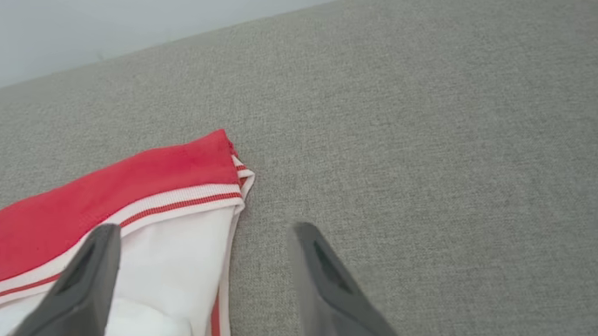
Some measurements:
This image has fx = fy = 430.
The point at (303, 76) appears at a camera distance of 28.8 cm.
The point at (173, 150) appears at a camera distance of 21.7 cm.
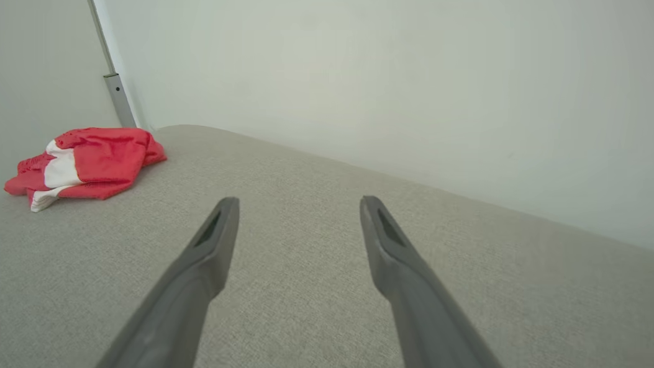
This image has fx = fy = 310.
The point at (302, 264) appears at a camera distance of 26.1 cm.
The point at (351, 290) appears at a camera distance of 24.0 cm.
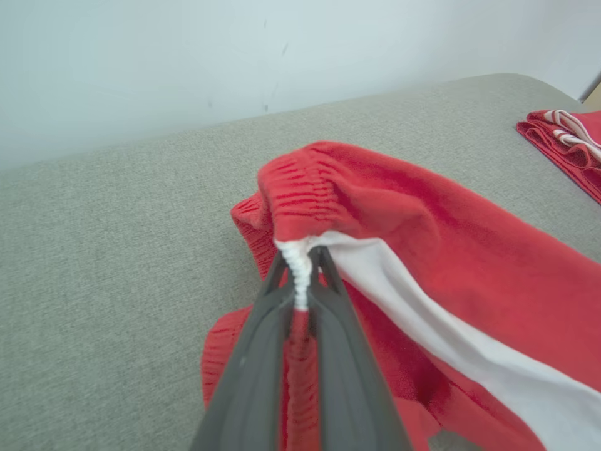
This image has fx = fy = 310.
The point at (77, 166) appears at a camera distance of 24.8 cm.
The point at (46, 362) appears at a camera distance of 14.6 cm.
